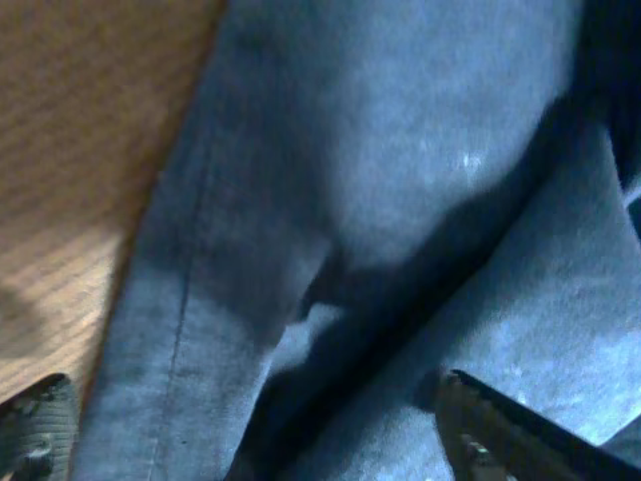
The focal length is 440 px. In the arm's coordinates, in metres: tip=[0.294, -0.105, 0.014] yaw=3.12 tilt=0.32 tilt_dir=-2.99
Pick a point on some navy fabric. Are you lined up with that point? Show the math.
Navy fabric: at (411, 221)
Going straight down, the gripper lands at: (236, 356)
Offset right in the image ~ 0.046 m
Offset up in the image ~ 0.031 m
Image right, in the arm's axes = (cos(yaw), sin(yaw)) = (cos(3.12), sin(3.12)) = (-1.000, 0.022)
Image up, in the arm's axes = (-sin(yaw), cos(yaw)) = (-0.022, -1.000)
Move = offset right * image right + offset up * image up = 0.046 * (-1.000, 0.022) + 0.031 * (-0.022, -1.000) = (-0.047, -0.030) m
Goal = tip + move = (0.294, -0.105) + (-0.047, -0.030) = (0.247, -0.135) m
Distance to move = sqrt((-0.047)**2 + (-0.030)**2) = 0.056 m
Lined up (within 0.02 m)? 0.056 >= 0.02, so no
